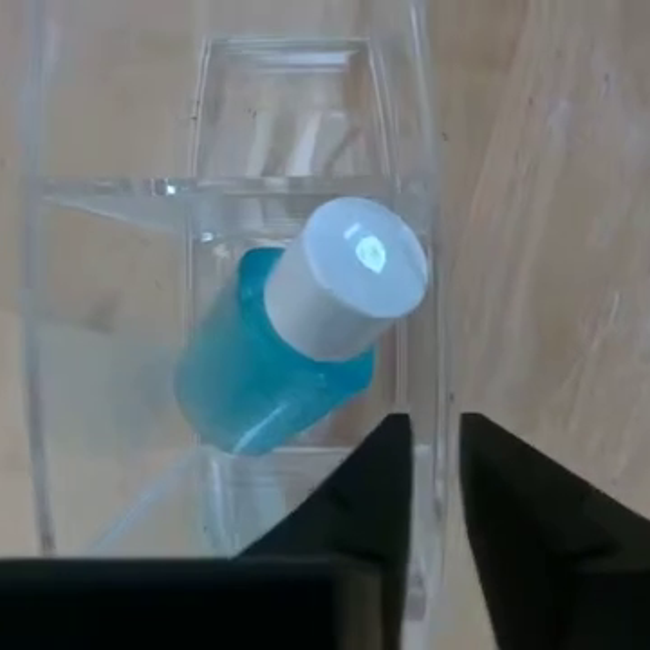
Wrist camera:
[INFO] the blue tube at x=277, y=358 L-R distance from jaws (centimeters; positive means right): -2.7
